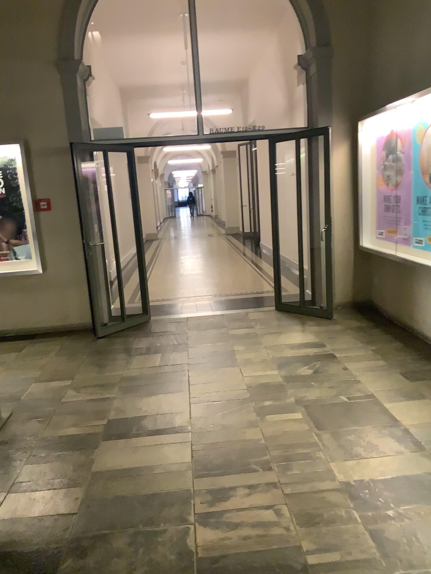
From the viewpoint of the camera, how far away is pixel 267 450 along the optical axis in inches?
111

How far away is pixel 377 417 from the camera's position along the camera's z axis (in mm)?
3129

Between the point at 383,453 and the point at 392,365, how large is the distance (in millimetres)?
1395

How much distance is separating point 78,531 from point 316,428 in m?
1.54

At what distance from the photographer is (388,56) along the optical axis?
457 cm

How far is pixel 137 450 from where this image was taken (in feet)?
9.55

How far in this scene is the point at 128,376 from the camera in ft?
13.5

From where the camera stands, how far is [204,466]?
8.87 feet

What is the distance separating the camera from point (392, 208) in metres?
4.79

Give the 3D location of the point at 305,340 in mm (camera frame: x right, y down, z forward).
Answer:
(911, 604, 4793)

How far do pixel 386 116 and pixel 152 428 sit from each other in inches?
140

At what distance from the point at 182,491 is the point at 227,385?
1.37 meters

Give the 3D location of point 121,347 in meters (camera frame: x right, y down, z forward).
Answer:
(-0.96, 0.69, 4.91)

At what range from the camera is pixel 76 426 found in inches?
129

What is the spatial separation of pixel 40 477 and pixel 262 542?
4.40ft

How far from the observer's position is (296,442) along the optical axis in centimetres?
290

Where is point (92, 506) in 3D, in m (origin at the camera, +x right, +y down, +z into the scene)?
(-0.62, 1.15, 2.42)

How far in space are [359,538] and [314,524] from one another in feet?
0.66
